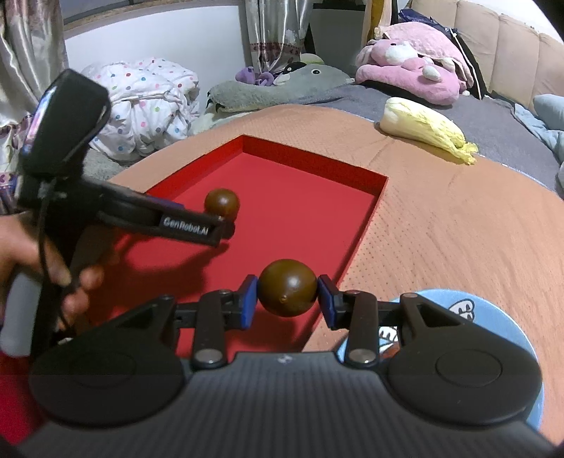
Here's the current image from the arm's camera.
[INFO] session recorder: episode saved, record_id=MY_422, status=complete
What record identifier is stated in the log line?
MY_422
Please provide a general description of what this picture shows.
The picture shows two grippers, each holding a round brown object, at a light brown table with a red tray and a blue plate, while soft toys and bedding are visible in the background.
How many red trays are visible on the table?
There is one red tray on the table.
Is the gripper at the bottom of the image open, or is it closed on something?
The gripper is closed on a round, dark brown object.
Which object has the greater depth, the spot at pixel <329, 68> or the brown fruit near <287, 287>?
The spot at pixel <329, 68>
